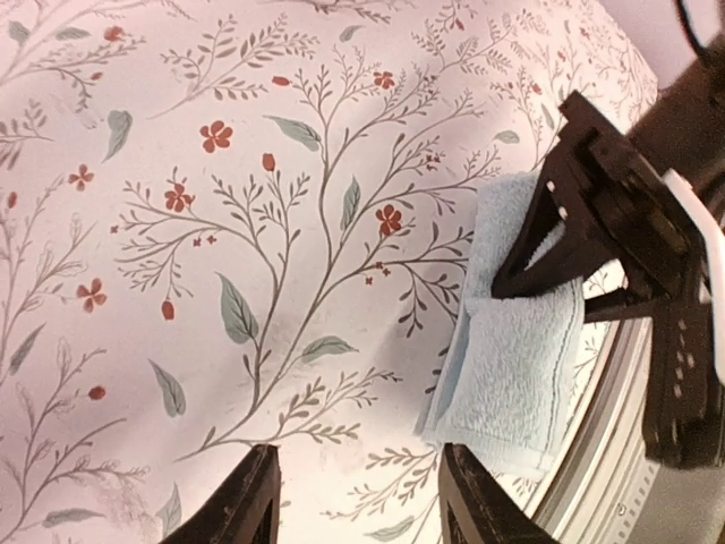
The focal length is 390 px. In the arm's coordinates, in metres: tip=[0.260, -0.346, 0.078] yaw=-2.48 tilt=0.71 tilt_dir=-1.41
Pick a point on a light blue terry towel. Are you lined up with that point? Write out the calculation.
Light blue terry towel: pixel (502, 393)
Going straight down, the gripper lands at: (296, 409)
Offset right in the image ~ 0.067 m
Offset up in the image ~ 0.010 m
Image right, in the arm's axes = (cos(yaw), sin(yaw)) = (cos(-2.48), sin(-2.48)) = (-0.789, -0.614)
Image up, in the arm's axes = (-sin(yaw), cos(yaw)) = (0.614, -0.789)
Move = offset right * image right + offset up * image up = 0.067 * (-0.789, -0.614) + 0.010 * (0.614, -0.789) = (-0.047, -0.049) m
New position = tip + move = (0.260, -0.346) + (-0.047, -0.049) = (0.213, -0.395) m
Distance to move = sqrt((-0.047)**2 + (-0.049)**2) = 0.068 m
Lined up (within 0.02 m)? 0.068 >= 0.02, so no
